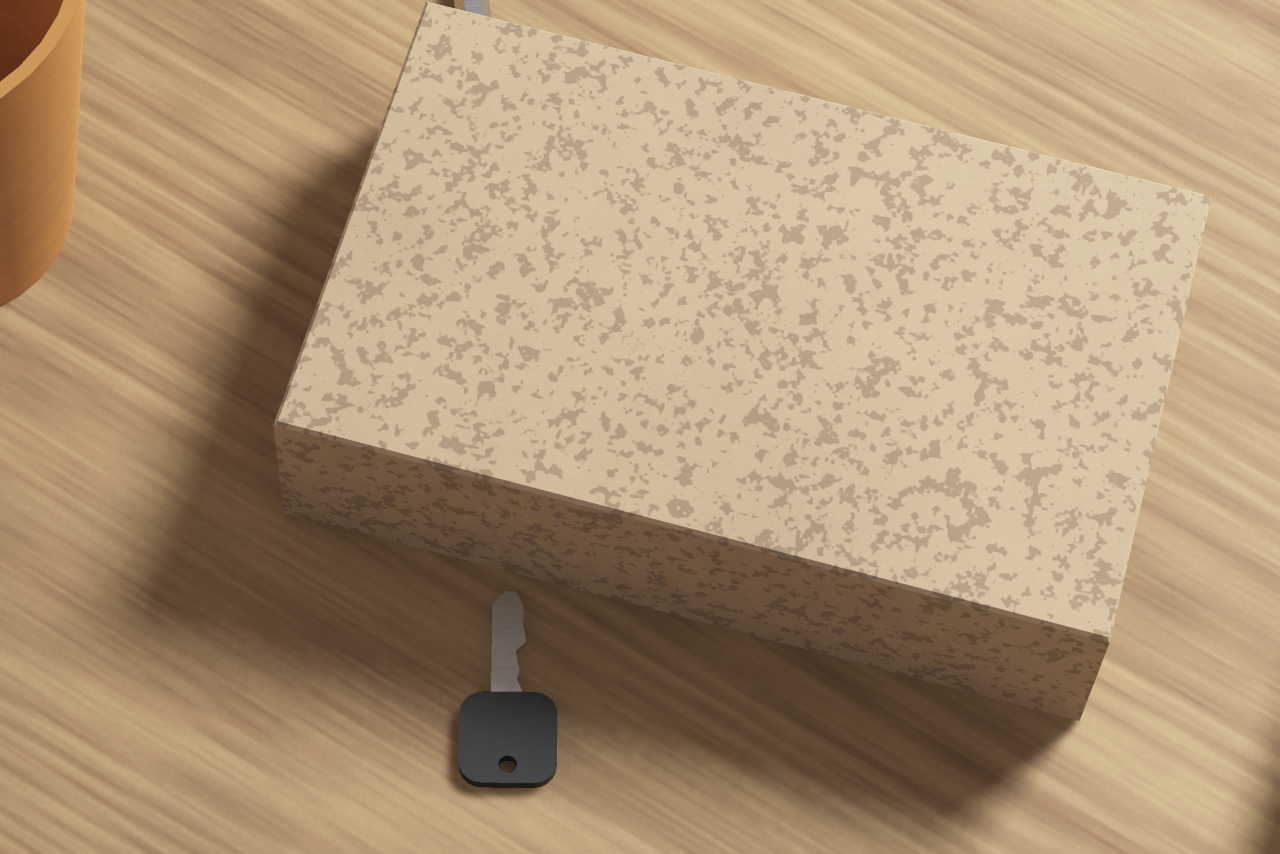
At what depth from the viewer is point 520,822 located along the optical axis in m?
0.752

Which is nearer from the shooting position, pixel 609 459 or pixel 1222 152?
pixel 609 459

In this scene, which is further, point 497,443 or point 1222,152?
point 1222,152

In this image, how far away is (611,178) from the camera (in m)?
0.775

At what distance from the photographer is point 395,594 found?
0.775 m

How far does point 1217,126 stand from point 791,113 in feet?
0.381

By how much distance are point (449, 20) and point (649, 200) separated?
6.4 centimetres

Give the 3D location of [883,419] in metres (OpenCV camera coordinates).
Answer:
(0.051, -0.002, 0.750)

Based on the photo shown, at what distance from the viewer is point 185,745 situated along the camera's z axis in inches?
29.82

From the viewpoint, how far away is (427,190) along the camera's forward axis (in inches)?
30.38

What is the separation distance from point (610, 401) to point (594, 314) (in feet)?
0.069

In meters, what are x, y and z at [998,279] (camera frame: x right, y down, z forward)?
(0.077, -0.032, 0.767)

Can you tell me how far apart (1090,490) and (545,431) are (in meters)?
0.115

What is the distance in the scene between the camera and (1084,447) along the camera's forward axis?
74.9 cm

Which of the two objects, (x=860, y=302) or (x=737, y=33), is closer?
(x=860, y=302)

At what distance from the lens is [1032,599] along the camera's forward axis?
0.732 m

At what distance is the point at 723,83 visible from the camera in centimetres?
78.7
